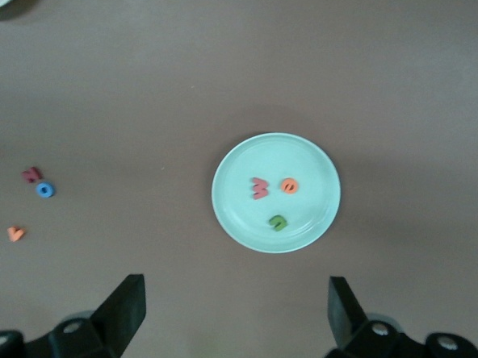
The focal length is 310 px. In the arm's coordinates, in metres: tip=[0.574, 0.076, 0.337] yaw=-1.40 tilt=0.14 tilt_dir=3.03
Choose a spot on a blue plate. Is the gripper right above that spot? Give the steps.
Blue plate: at (271, 158)
Spot straight below the gripper: (259, 154)
Offset right in the image ≈ 0.019 m
Offset up in the image ≈ -0.006 m
Image right, in the arm's axes = (cos(yaw), sin(yaw)) = (cos(-1.40), sin(-1.40)) = (0.170, -0.985)
Image up, in the arm's axes = (-sin(yaw), cos(yaw)) = (0.985, 0.170)
Move = offset right * image right + offset up * image up = 0.019 * (0.170, -0.985) + (-0.006) * (0.985, 0.170) = (-0.003, -0.020) m
Target = tip + move = (0.574, 0.076) + (-0.003, -0.020) = (0.571, 0.056) m
Length of the move = sqrt((-0.003)^2 + (-0.020)^2) = 0.02022 m
Lined up (within 0.02 m)? 0.02022 >= 0.02, so no
